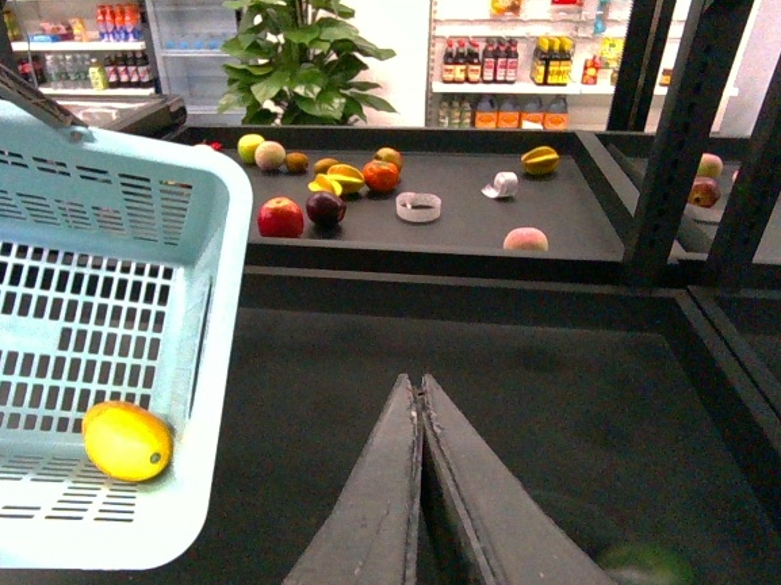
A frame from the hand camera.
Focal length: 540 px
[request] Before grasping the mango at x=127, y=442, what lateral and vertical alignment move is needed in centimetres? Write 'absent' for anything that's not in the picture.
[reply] 19.3 cm left and 26.8 cm down
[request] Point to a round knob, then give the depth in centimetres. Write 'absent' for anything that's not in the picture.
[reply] absent
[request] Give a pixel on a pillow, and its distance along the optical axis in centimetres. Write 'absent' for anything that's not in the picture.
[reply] absent
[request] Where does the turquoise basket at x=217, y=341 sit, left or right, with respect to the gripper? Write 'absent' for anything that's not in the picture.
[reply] Left
